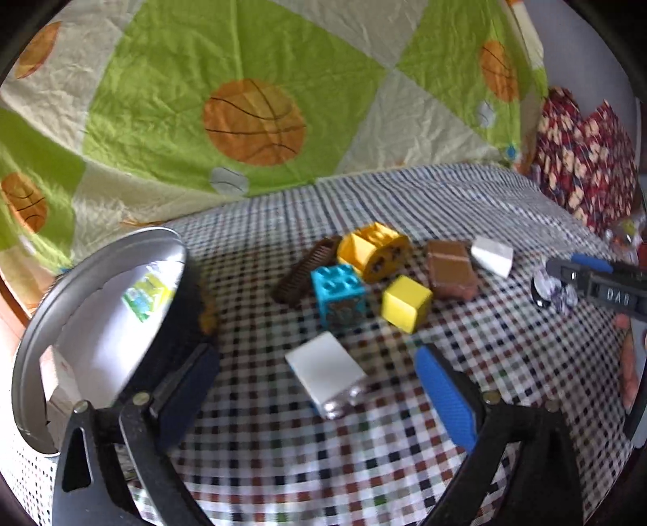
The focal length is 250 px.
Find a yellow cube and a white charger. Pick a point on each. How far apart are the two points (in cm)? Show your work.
Yellow cube: pixel (407, 304), depth ≈ 16.2 cm
White charger: pixel (491, 255), depth ≈ 20.2 cm
Offset in the image plane ≈ 12.0 cm
Depth offset = 20.2 - 16.2 = 4.0 cm
Distance = √(offset in the image plane² + depth offset²) = √(12.0² + 4.0²) = 12.6 cm
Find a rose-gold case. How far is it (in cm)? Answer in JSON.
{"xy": [451, 269], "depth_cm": 19.8}
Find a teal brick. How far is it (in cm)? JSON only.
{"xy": [340, 295], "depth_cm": 16.4}
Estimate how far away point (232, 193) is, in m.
0.402
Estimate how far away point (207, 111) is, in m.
0.279
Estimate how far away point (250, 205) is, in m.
0.381
